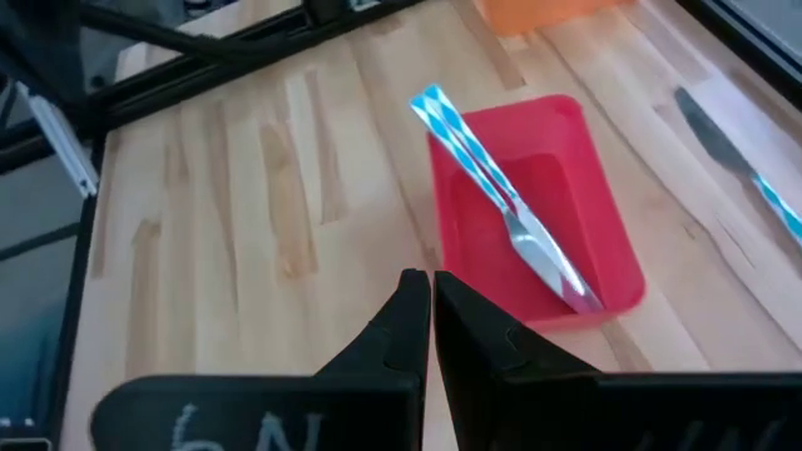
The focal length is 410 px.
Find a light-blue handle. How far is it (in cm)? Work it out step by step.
Location: (421, 105)
Endpoints: (414, 96), (508, 209)
Apparent size = √((508 − 414)² + (209 − 96)²) = 147 px
True size ≈ 12.3 cm
Distance from the camera = focal length × true size ÷ apparent size = 410 × 12.3 ÷ 147 = 34.3 cm
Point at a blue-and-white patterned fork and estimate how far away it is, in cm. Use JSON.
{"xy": [535, 246], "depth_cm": 32.3}
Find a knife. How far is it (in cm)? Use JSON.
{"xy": [719, 148], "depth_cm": 34.9}
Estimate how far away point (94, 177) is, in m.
0.533
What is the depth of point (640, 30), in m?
0.428
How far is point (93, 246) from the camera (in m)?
0.482
